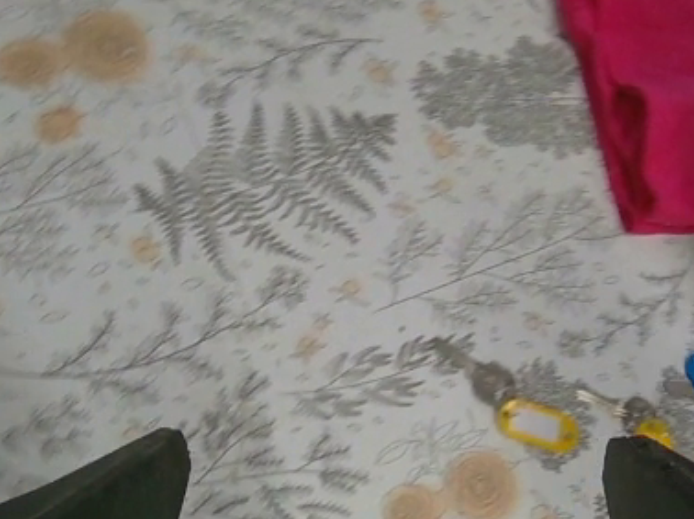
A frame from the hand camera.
Question: Distance of the yellow key at column 526, row 422 from the lens?
[a] 39.1 cm
[b] 127.0 cm
[c] 228.7 cm
[d] 70.5 cm
Answer: a

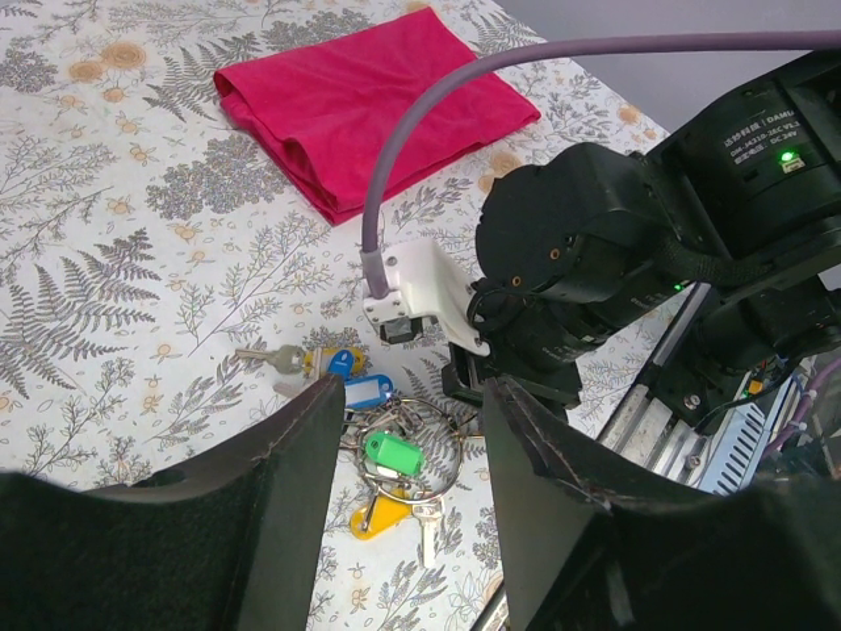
Question: Distance of the green key at column 396, row 454 from the lens?
[a] 38.5 cm
[b] 23.3 cm
Answer: a

